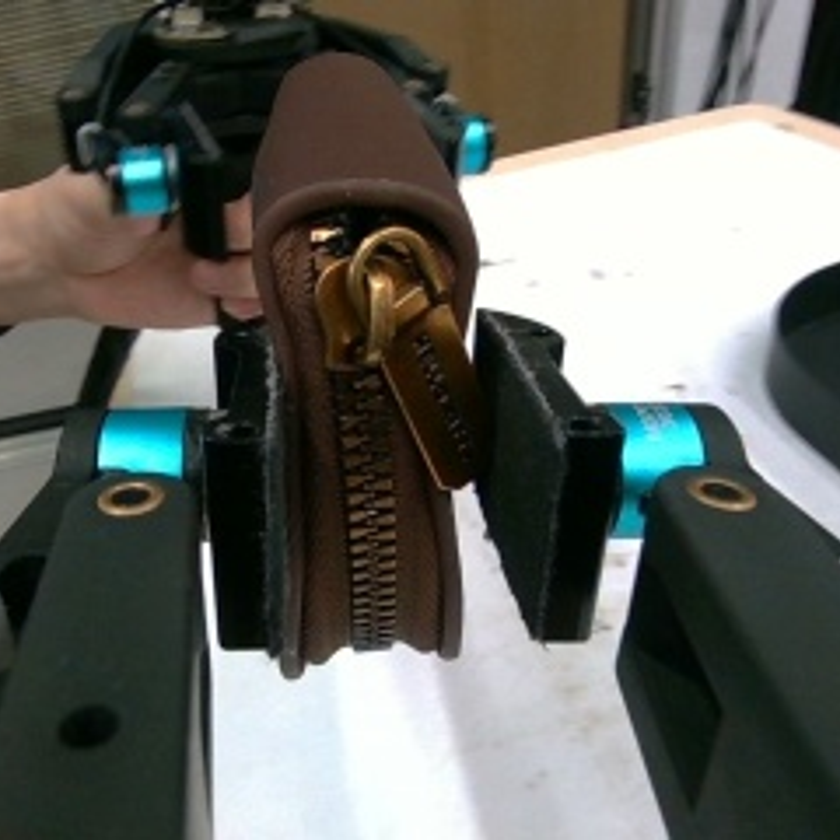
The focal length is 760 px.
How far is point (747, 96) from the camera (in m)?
1.167
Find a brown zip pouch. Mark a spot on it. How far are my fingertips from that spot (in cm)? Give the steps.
Where the fingertips would meet: pixel (381, 463), depth ≈ 11.2 cm
Brown zip pouch: pixel (365, 239), depth ≈ 9.3 cm
Ahead = object depth − fingertip depth = 9.3 − 11.2 = -1.9 cm
Right of the fingertips ≈ -0.3 cm
Down from the fingertips ≈ -2.8 cm
Total distance = √(ahead² + right² + down²) = √((-1.9)² + (-0.3)² + (-2.8)²) = 3.4 cm
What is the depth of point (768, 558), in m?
0.065
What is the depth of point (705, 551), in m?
0.066
